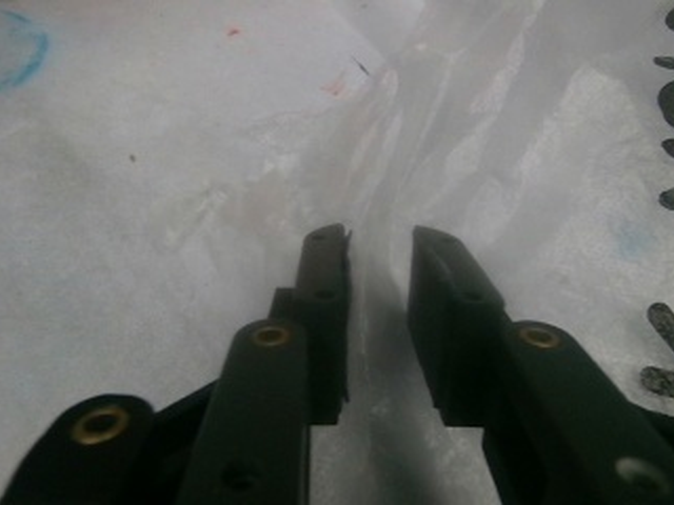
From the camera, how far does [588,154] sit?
118 millimetres

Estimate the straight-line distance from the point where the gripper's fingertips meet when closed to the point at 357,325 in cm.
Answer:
2.1

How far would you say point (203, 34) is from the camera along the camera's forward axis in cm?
15.6

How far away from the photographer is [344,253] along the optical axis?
0.09 metres

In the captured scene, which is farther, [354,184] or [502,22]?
[502,22]

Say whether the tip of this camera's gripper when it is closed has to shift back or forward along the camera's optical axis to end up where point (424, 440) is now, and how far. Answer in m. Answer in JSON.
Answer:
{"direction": "back", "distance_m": 0.028}

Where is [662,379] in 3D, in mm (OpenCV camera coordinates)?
(63, 25, 88)

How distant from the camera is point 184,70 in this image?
148 millimetres

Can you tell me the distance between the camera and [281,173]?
128 mm

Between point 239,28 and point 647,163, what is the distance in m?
0.13

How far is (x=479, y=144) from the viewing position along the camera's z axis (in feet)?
0.39

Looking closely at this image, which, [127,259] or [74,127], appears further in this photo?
[74,127]

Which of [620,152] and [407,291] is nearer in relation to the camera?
[407,291]

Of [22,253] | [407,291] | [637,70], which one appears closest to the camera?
[407,291]

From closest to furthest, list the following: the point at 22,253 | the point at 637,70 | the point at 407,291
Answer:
the point at 407,291, the point at 22,253, the point at 637,70

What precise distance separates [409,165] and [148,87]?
0.09 metres

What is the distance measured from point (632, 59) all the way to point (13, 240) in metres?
0.19

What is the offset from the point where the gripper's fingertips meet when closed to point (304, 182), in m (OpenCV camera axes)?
(-0.018, -0.024, 0.004)

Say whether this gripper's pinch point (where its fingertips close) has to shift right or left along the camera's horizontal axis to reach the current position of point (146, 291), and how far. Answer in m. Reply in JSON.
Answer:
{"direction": "left", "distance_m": 0.057}

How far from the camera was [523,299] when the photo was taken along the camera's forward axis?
97 mm

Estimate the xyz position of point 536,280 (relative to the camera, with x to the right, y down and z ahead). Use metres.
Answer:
(0.043, 0.006, 0.098)

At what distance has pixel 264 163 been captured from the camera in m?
0.13

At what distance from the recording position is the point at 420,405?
8.7cm

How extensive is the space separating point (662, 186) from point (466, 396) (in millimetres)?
82

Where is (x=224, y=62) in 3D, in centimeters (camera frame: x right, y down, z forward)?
(-3.7, -6.2, 15.0)

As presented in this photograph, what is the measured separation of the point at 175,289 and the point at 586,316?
93mm
